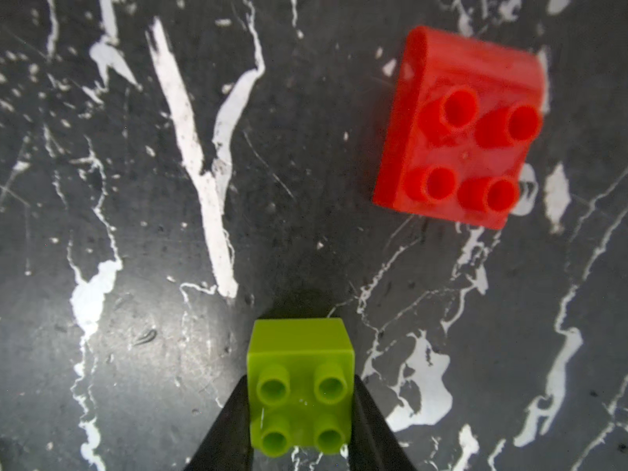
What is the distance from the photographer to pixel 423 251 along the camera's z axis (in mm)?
95

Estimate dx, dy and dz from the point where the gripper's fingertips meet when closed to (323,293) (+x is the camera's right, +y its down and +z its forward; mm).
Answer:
(7, -33, 0)

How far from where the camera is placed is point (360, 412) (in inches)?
2.88

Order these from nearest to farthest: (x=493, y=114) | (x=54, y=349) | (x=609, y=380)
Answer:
(x=493, y=114) → (x=54, y=349) → (x=609, y=380)

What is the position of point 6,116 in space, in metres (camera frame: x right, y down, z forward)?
(-0.092, -0.033, 0.075)

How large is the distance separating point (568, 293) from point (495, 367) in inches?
1.47

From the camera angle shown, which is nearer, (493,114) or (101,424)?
(493,114)

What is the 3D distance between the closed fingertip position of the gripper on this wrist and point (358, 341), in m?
0.026

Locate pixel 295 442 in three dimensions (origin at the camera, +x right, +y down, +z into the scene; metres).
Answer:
(-0.006, 0.059, 0.080)

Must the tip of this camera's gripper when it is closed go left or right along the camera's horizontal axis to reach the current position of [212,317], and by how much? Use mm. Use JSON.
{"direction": "left", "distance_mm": 33}

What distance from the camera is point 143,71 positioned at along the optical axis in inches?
2.99

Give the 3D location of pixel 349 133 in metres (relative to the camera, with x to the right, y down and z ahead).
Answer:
(0.011, -0.030, 0.085)

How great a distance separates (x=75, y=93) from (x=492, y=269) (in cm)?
14.7

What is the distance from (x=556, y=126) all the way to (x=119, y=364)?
169 mm

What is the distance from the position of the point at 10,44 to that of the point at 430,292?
14.9 centimetres

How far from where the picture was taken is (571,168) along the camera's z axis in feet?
0.309

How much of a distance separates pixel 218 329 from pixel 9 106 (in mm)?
90

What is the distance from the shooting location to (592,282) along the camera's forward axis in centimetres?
10.4

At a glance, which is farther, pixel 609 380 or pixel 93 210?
pixel 609 380

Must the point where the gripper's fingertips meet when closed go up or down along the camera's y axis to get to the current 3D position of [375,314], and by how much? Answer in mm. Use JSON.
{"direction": "up", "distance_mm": 25}

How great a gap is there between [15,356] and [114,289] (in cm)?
4.5

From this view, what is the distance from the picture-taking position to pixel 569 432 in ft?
0.384

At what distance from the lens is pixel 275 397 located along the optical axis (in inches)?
3.00

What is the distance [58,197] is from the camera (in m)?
0.080

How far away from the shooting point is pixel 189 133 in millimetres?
80

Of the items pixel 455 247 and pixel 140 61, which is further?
pixel 455 247

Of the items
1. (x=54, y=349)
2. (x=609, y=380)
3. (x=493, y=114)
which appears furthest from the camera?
(x=609, y=380)
